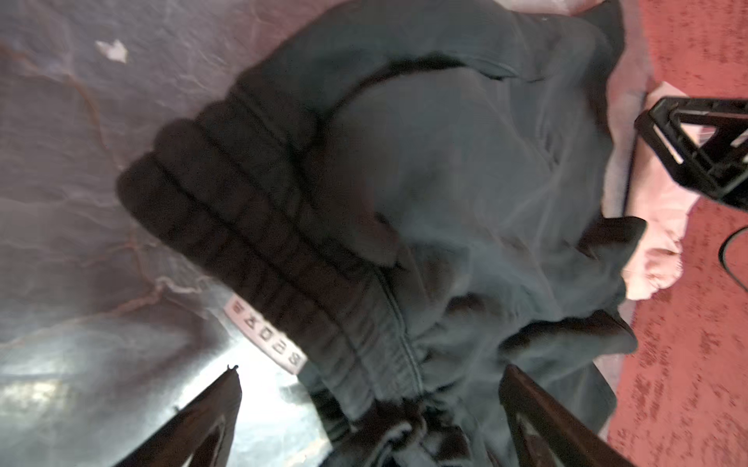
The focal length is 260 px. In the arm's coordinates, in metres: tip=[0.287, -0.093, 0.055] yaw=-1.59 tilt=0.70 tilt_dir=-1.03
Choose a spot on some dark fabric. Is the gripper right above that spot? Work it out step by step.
Dark fabric: pixel (398, 183)
Spot straight below the gripper: (313, 330)
Error right in the image ≈ 0.032 m
Error up in the image ≈ 0.068 m
Image right, in the arm's axes = (cos(yaw), sin(yaw)) = (cos(-1.59), sin(-1.59)) = (-0.019, -1.000)
Image up, in the arm's axes = (-sin(yaw), cos(yaw)) = (1.000, -0.019)
Move = error right × image right + error up × image up = 0.032 × (-0.019, -1.000) + 0.068 × (1.000, -0.019) = (0.067, -0.033) m
New position = tip + move = (0.287, -0.093) + (0.067, -0.033) = (0.354, -0.126) m
Length of the move = √(0.067² + (-0.033)²) = 0.075 m
Lined up (within 0.02 m)? 0.075 ≥ 0.02, so no
